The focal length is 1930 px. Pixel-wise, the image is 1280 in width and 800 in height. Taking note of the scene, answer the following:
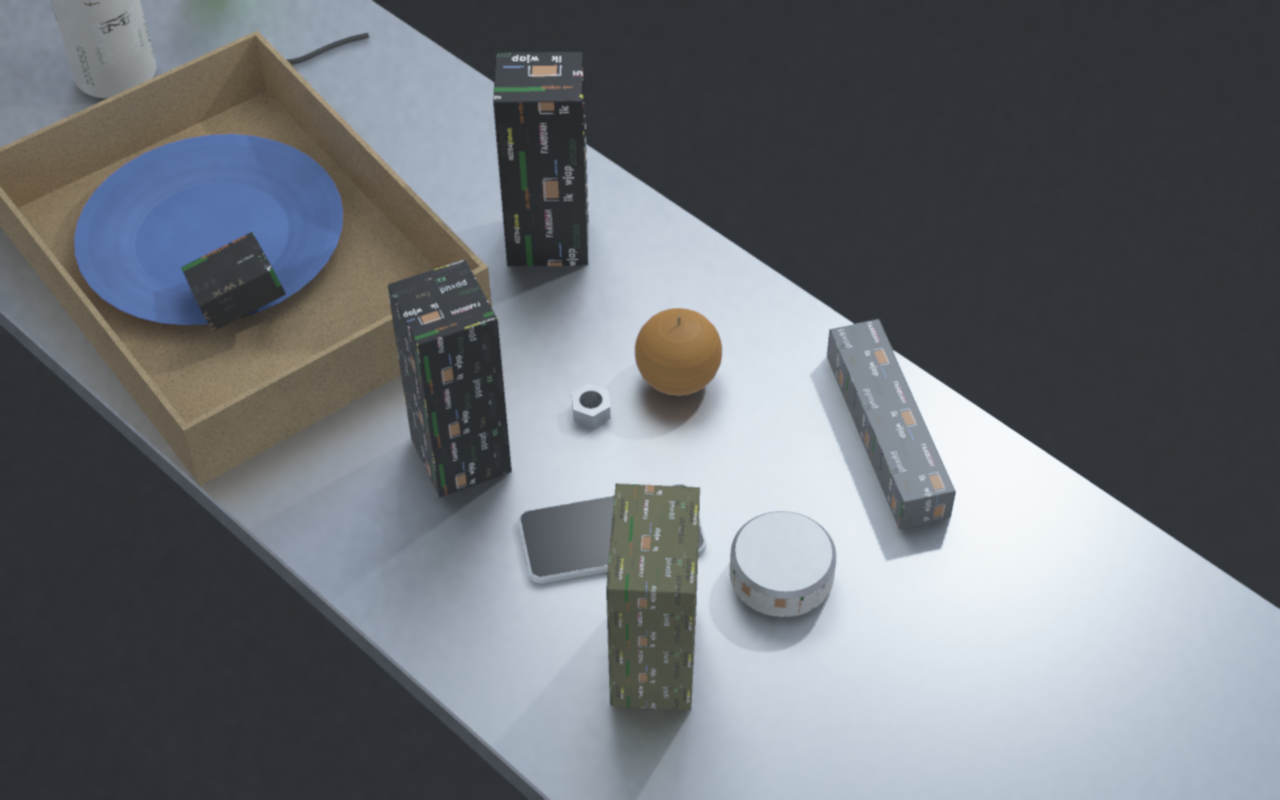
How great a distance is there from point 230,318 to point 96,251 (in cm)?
17.9

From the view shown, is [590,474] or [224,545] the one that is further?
[224,545]

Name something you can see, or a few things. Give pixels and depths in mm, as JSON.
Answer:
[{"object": "box", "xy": [451, 376], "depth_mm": 1515}]

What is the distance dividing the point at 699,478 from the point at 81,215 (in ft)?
2.11

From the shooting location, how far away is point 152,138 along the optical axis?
1.89 meters

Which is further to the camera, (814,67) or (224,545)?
(814,67)

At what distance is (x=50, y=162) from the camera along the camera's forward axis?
1.83 m

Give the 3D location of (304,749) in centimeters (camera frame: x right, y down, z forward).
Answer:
(-43.9, 45.8, 253.3)

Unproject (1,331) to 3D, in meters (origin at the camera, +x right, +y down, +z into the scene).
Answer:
(-0.990, -0.106, 2.999)

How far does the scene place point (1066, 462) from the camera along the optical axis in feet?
9.27

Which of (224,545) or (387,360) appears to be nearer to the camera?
(387,360)

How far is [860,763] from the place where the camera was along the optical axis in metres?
1.46

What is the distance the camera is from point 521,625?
1.54 meters

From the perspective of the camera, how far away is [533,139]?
1.67 metres

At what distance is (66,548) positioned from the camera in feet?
8.98

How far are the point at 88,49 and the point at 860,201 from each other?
156.9 cm

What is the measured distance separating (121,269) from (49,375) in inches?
49.02

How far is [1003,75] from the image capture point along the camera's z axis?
132.47 inches
